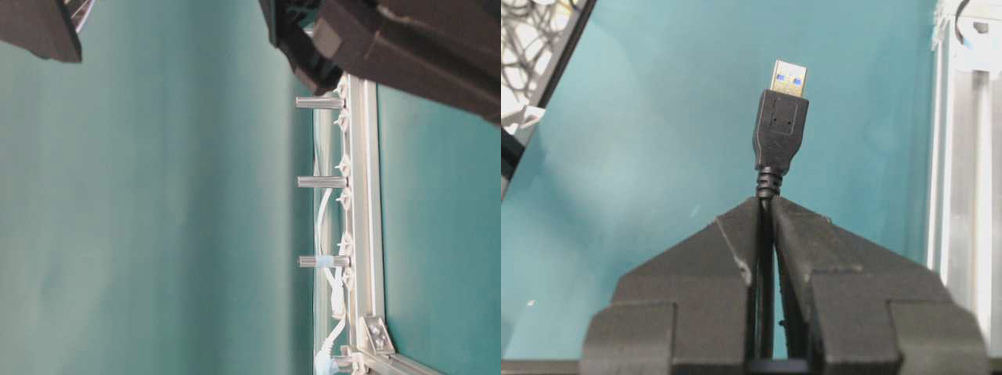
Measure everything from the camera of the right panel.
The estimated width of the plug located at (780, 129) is 1.5 centimeters.
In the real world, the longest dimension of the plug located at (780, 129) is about 4.6 centimeters.
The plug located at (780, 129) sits 16.1 centimeters from the camera.
